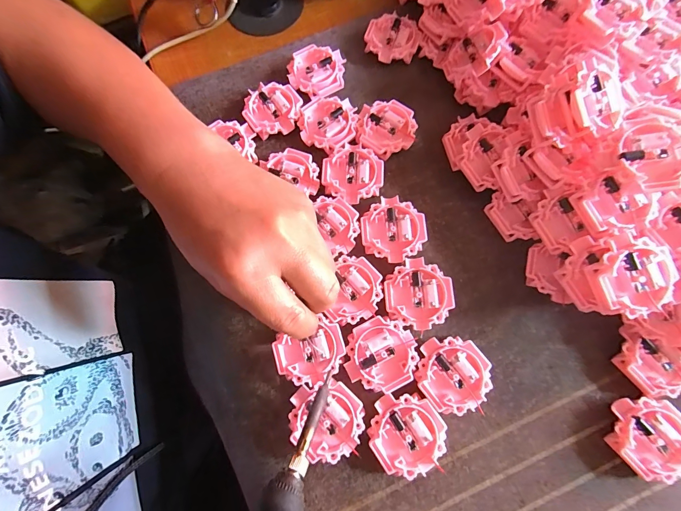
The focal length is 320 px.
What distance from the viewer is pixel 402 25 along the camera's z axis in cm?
31.6

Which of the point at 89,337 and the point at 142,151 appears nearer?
the point at 142,151

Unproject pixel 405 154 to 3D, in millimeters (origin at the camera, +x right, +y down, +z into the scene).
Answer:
(60, -93, 296)

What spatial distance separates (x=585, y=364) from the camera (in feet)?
0.822

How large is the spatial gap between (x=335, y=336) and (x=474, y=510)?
15.5cm

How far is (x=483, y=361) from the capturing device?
9.46 inches

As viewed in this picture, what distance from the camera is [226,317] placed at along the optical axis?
10.46 inches

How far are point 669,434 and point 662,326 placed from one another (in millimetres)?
74

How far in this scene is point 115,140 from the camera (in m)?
0.192

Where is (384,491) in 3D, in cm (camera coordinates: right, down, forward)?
(3.2, 17.0, 23.2)

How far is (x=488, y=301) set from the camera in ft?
0.862

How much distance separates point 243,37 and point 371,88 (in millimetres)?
154

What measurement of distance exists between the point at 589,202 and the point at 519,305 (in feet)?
0.295

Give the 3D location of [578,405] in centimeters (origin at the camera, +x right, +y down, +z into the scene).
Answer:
(18.0, 11.4, 24.3)

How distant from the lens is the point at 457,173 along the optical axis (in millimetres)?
290

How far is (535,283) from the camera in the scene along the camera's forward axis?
0.255 m

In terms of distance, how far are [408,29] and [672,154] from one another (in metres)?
0.240

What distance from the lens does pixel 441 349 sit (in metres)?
0.243

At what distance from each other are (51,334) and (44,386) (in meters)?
0.036

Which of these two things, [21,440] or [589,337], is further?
[589,337]

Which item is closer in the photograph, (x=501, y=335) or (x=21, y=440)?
(x=21, y=440)
